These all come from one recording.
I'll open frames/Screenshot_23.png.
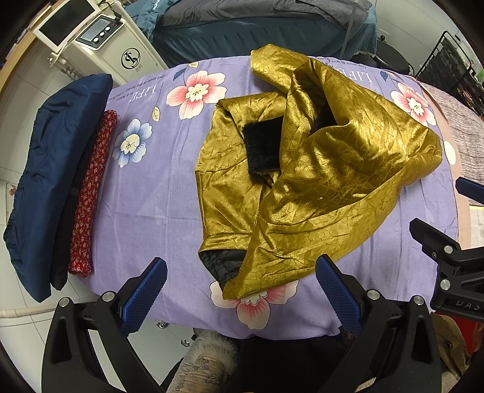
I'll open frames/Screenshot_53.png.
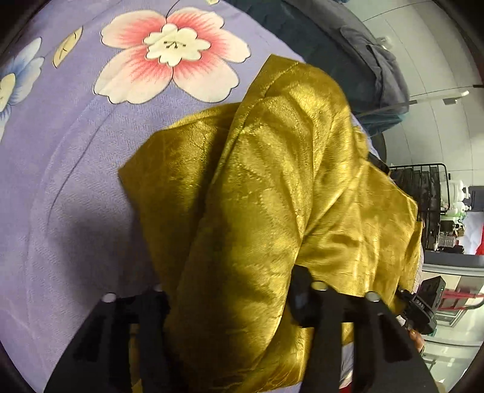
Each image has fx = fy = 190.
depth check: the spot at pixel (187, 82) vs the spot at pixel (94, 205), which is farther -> The spot at pixel (187, 82)
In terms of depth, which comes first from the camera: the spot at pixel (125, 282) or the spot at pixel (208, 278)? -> The spot at pixel (208, 278)
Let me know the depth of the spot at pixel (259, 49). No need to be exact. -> 163 millimeters
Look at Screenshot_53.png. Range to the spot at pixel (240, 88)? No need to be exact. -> 151 millimeters
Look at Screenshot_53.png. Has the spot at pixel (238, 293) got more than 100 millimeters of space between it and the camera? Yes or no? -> No
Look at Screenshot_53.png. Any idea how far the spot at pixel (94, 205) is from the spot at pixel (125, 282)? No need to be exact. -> 54 millimeters
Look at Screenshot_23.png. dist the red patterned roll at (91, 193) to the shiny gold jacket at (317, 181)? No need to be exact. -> 533 millimeters
